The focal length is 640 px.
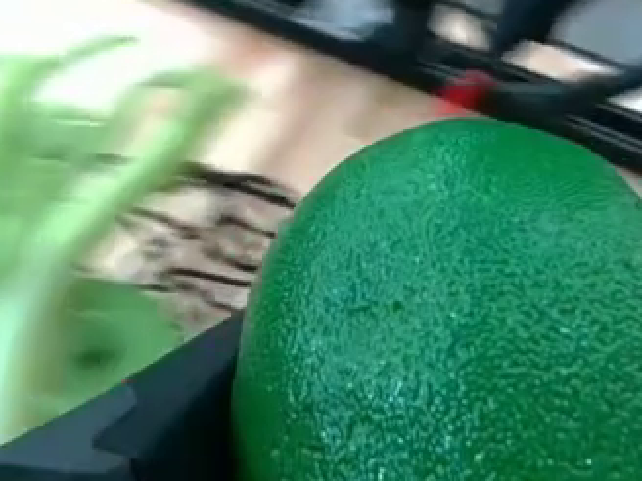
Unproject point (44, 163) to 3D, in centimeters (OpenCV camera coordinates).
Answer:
(-9.2, -2.6, 22.7)

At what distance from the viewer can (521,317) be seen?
6.8 cm

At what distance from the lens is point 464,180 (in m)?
0.077

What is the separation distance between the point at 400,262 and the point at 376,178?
0.047 ft

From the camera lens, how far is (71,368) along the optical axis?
0.709ft

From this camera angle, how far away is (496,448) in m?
0.064

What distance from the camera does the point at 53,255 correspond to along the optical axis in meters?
0.206

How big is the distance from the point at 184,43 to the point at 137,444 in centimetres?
48.9

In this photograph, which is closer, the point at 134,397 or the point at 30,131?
the point at 134,397

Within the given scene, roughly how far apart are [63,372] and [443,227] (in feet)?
0.571

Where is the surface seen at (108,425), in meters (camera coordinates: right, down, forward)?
(-0.021, 0.019, 0.068)

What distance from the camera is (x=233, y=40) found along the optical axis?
533 millimetres

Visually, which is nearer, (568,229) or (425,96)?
(568,229)

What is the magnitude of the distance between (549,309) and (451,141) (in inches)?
1.08

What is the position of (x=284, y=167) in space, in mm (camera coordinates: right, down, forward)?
(-23, -50, 436)

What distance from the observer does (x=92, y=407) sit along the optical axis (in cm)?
7.2

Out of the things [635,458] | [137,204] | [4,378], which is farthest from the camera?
[137,204]

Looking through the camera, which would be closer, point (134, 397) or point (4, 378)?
point (134, 397)

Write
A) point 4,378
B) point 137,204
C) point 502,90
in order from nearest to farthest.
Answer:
point 4,378
point 137,204
point 502,90

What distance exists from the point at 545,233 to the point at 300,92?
444mm

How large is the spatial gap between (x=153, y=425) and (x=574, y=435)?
0.142ft

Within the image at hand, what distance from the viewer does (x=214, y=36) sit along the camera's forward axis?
20.82 inches

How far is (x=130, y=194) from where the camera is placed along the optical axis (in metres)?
0.222
